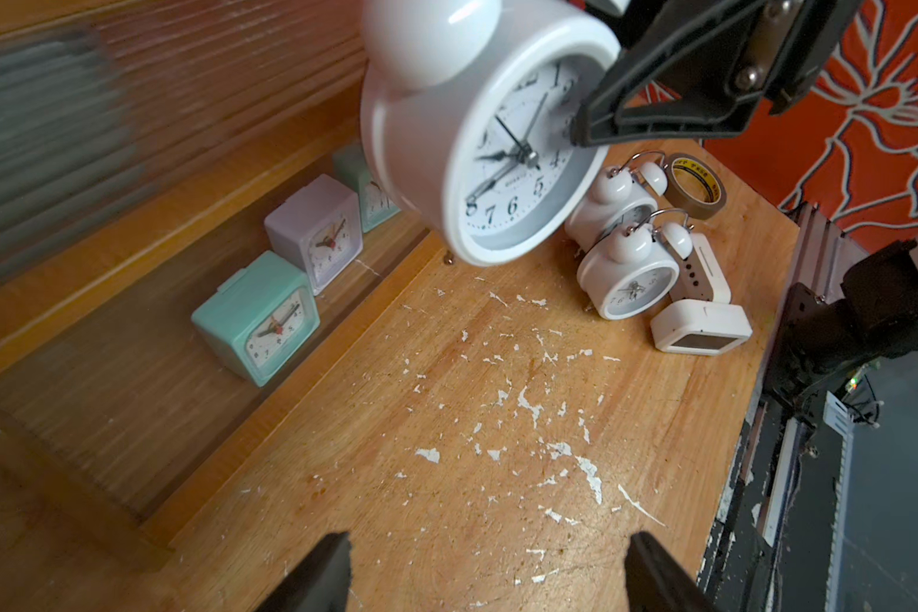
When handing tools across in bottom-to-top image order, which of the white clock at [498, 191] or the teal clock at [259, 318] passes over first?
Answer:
the teal clock
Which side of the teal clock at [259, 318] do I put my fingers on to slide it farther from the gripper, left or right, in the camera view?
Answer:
right
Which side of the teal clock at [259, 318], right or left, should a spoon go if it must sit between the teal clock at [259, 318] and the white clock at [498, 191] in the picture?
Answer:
right
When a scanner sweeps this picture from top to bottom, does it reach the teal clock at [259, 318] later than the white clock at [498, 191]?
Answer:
yes
